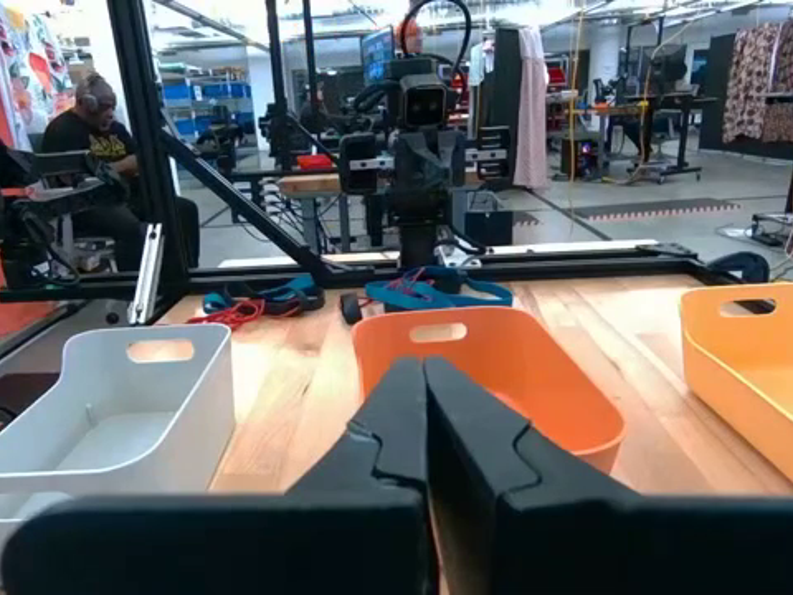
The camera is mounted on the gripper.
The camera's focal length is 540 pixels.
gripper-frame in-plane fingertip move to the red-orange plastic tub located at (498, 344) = 0.101 m right; 0.138 m down
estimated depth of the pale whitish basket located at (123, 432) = 0.442 m
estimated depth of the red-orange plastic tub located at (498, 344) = 0.443 m
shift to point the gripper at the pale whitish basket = 0.209 m left; 0.205 m down
